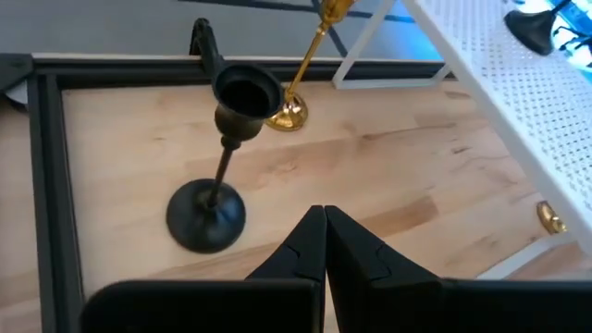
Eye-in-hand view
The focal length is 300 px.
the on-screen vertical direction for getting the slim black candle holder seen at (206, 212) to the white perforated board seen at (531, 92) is up
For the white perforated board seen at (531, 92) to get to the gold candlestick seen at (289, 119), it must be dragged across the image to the left.
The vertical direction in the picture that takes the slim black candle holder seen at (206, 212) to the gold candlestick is up.
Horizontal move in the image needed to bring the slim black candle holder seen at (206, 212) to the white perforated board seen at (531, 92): right.
